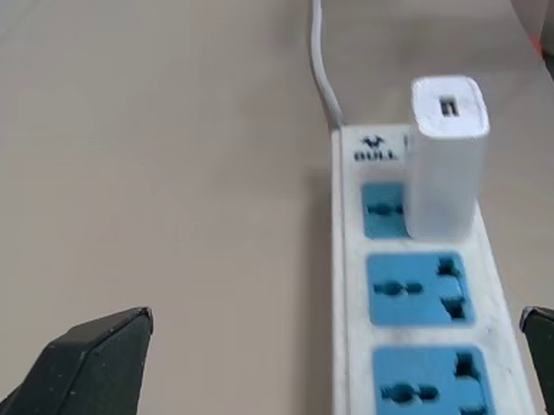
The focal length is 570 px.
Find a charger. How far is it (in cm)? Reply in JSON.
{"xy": [448, 156], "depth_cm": 18.1}
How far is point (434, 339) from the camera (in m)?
0.180
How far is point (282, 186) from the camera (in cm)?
28.9
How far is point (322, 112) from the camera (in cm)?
33.5
